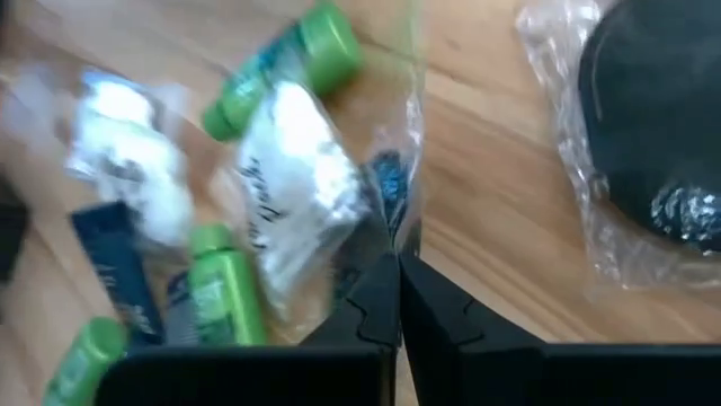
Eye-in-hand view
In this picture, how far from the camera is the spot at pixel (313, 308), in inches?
7.4 in
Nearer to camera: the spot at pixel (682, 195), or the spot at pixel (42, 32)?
The spot at pixel (682, 195)
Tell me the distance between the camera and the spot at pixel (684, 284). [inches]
4.6 in
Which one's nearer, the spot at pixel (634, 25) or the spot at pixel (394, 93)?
The spot at pixel (634, 25)
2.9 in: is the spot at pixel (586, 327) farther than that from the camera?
Yes
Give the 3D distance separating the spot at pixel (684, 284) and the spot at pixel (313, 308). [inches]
5.9 in
